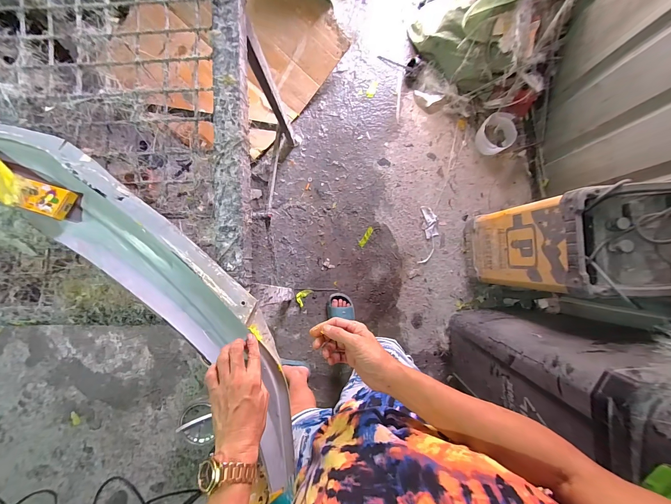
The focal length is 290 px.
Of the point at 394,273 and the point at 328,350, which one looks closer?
the point at 328,350

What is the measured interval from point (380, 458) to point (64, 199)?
1.955 ft

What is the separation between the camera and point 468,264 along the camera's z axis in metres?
1.314

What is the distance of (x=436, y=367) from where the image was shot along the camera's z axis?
1.315 metres

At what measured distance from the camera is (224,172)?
0.485m

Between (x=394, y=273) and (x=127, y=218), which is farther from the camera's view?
(x=394, y=273)

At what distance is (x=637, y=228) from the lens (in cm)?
74.9

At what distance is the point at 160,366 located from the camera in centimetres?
123.8

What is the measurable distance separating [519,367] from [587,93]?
1074 mm

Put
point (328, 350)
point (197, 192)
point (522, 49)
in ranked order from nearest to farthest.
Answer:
point (328, 350), point (197, 192), point (522, 49)

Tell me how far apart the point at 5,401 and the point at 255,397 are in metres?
1.604

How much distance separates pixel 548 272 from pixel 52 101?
127.0 centimetres

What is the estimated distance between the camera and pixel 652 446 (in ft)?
1.479

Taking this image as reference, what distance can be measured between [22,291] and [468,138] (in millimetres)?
1573

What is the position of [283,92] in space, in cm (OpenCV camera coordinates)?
(-23.6, -71.7, 128.7)

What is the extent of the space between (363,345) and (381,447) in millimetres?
124

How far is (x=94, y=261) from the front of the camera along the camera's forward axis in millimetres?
459

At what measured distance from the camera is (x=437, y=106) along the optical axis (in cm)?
132.5

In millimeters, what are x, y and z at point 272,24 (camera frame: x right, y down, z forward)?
(-273, -986, 1238)

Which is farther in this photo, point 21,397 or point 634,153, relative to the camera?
point 21,397

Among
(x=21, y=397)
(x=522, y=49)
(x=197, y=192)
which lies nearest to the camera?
(x=197, y=192)

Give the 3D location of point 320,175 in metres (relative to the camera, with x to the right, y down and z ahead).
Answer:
(-0.071, -0.354, 1.314)

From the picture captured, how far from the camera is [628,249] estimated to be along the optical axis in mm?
749
